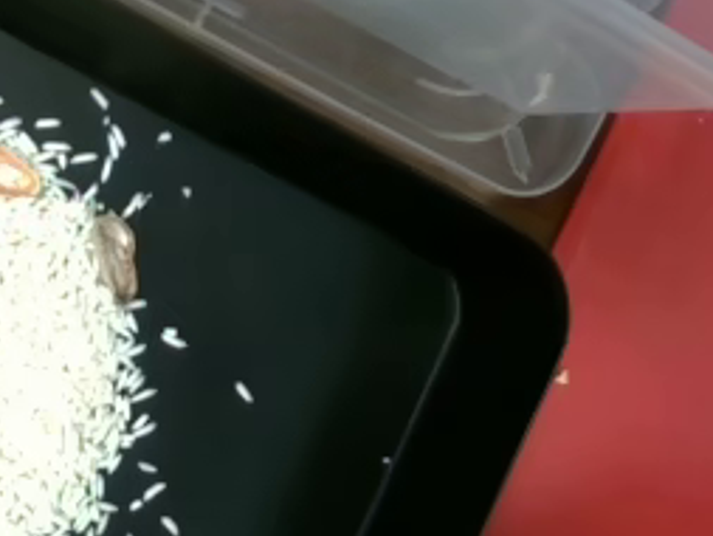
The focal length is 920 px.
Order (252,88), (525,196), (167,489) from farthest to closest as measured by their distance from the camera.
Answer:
(525,196) → (167,489) → (252,88)

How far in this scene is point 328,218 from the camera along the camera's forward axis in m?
0.26

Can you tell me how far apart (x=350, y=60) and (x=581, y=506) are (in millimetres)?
156

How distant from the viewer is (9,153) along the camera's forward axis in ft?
0.73

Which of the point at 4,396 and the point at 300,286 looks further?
the point at 300,286

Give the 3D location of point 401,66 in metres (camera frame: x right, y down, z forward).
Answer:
(0.012, -0.056, 0.261)

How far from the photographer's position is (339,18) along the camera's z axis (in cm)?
25.1

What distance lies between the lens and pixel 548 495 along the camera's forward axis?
28.8cm

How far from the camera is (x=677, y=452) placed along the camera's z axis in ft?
1.00

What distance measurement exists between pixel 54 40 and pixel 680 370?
0.708 ft

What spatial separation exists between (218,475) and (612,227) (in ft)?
0.47

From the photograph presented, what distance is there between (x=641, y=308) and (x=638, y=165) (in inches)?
1.78

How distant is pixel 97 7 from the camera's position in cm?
20.2

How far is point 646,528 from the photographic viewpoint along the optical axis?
30.3 cm

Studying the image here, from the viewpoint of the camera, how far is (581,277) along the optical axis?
289 mm

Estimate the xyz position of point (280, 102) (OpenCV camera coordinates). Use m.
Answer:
(-0.018, -0.038, 0.216)

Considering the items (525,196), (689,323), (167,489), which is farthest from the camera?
(689,323)

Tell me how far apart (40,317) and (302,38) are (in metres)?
0.10

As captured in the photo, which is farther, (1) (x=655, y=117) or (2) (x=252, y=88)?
(1) (x=655, y=117)

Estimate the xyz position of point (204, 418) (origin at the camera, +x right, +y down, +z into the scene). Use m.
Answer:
(-0.042, 0.041, 0.246)

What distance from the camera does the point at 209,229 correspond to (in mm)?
245

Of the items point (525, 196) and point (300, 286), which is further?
point (525, 196)

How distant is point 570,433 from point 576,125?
3.71 inches
